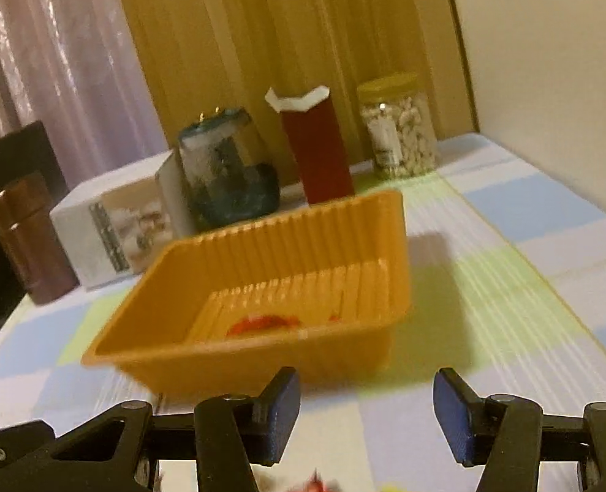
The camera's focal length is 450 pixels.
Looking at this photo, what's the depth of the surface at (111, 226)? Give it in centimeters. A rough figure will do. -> Around 62 centimeters.
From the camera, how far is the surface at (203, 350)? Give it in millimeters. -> About 311 millimeters.
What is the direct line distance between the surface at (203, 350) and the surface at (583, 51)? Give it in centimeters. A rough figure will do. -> It's about 44 centimeters.
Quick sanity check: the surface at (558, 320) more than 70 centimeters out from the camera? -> No
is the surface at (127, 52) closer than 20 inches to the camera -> No
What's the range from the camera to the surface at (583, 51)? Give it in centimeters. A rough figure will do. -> It's about 37 centimeters away.
